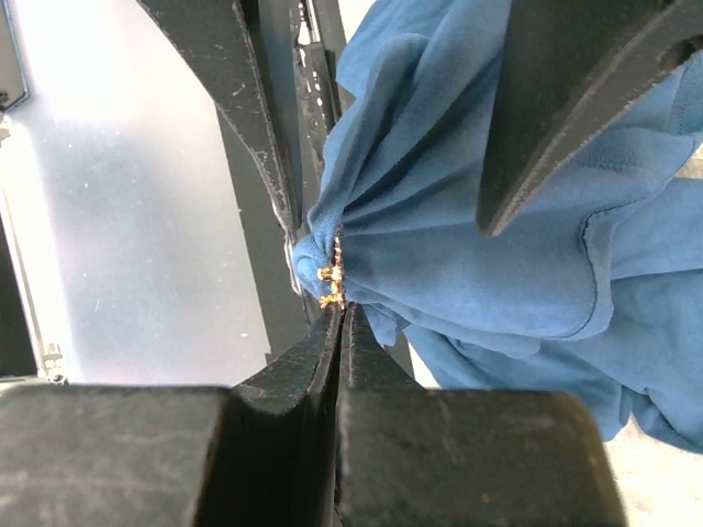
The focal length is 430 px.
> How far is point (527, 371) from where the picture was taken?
12.1 in.
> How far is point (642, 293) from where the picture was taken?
10.9 in.
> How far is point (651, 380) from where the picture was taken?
10.8 in.
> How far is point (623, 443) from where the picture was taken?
11.9 in.
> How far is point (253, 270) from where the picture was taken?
17.0 in.
